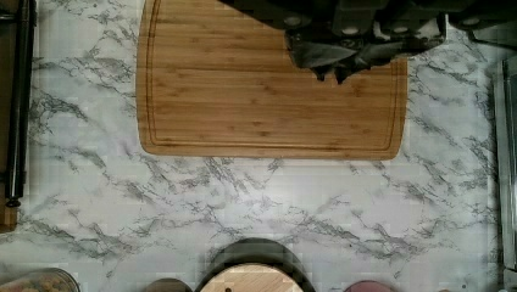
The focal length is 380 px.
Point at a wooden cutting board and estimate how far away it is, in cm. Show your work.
Location: (244, 91)
Opposite edges: (137, 76), (406, 82)
Span in pixels = sqrt((406 - 137)^2 + (82 - 76)^2) = 269 px
Real span ≈ 42.1 cm
Depth = focal length * real span / span in pixels = 380 * 42.1 / 269 = 59.5 cm
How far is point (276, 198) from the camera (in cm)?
59.0
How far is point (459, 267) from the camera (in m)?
0.590
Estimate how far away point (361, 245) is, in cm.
58.8
